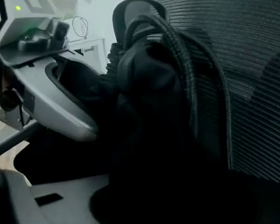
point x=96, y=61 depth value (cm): 110
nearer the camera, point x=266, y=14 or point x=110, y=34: point x=266, y=14
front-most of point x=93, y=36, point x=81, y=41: point x=81, y=41
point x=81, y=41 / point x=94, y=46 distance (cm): 13
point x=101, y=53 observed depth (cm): 109
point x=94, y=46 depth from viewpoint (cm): 103
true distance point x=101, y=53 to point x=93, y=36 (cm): 36
